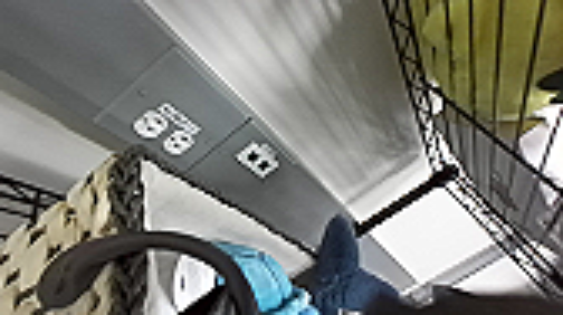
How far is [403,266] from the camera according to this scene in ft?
3.805

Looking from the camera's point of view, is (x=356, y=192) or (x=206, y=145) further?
(x=356, y=192)

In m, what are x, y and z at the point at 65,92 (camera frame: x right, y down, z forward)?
(-0.201, -0.070, 0.283)

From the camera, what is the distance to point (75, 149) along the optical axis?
0.372 m

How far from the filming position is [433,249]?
115.8cm

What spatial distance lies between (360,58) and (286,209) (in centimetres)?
28.2

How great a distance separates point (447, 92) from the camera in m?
0.376

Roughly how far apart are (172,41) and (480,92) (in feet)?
1.070

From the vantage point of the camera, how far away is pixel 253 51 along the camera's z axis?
38.8 centimetres

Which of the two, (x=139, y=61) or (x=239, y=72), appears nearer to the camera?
(x=139, y=61)

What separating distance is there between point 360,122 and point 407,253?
0.739m

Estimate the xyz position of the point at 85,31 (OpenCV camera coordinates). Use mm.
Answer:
(-170, -119, 264)

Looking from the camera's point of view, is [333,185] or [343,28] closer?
[343,28]

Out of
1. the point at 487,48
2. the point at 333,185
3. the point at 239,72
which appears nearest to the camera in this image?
the point at 487,48

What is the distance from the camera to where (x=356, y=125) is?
53.6cm

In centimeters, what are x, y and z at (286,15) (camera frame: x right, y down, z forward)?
(1.1, -18.8, 37.4)

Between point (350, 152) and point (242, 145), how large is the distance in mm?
254

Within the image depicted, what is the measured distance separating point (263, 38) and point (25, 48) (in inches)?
9.55

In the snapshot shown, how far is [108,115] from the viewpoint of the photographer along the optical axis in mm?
310

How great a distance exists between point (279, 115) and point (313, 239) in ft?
1.091

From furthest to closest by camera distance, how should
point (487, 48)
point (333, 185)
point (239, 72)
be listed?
1. point (333, 185)
2. point (239, 72)
3. point (487, 48)

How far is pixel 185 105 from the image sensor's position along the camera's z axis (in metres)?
0.338

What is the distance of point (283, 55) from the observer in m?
0.402
